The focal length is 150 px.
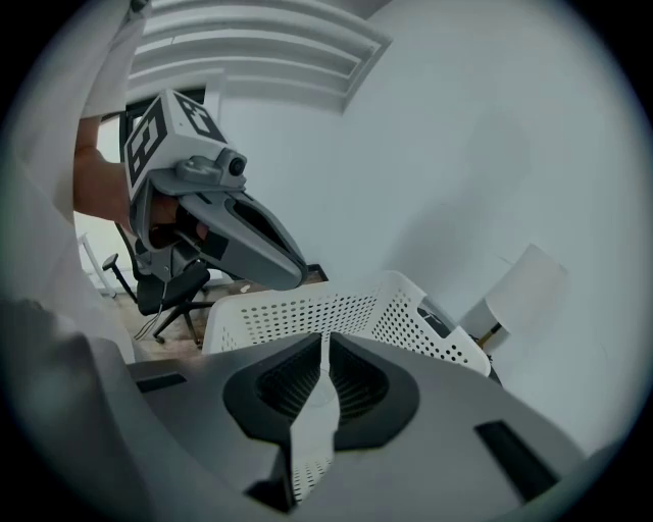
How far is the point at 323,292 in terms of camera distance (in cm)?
26.5

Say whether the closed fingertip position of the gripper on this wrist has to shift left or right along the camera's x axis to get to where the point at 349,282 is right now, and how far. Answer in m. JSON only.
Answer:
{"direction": "right", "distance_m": 0.048}

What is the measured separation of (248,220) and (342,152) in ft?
3.804

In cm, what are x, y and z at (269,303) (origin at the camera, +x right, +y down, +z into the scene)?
(-9.1, 7.0, 23.1)

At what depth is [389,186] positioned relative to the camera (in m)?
0.690

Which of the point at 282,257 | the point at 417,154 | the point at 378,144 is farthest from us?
the point at 378,144

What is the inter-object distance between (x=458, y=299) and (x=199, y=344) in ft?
5.014

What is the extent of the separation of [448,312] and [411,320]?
14.14 inches

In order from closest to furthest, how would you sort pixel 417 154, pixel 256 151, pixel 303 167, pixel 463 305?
pixel 463 305 → pixel 417 154 → pixel 256 151 → pixel 303 167

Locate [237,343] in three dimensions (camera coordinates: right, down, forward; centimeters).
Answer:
(-15.1, 14.1, 21.9)

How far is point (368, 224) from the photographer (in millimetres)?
860

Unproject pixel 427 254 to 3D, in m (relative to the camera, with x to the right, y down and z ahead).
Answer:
(0.401, -0.018, 0.559)

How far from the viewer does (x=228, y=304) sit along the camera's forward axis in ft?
0.643

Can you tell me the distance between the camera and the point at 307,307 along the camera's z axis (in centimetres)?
26.7

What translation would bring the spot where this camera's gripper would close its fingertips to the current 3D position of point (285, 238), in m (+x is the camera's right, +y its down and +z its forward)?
(-0.030, -0.071, 0.024)

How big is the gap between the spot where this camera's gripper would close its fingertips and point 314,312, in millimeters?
182

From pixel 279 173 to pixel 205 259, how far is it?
46.69 inches

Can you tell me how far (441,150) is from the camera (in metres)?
0.421

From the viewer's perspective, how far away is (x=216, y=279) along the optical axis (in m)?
1.372

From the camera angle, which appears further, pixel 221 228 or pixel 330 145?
pixel 330 145

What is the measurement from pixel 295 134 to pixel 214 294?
155.9 centimetres

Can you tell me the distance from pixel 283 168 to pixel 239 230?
1.183 metres

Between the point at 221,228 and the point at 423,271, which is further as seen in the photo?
the point at 423,271

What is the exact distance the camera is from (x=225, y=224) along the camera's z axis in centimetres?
8.8

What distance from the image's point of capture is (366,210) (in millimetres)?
863

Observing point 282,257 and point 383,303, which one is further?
point 383,303

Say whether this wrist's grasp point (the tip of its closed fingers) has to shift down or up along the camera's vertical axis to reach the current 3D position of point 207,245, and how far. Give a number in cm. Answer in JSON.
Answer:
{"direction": "up", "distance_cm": 6.2}
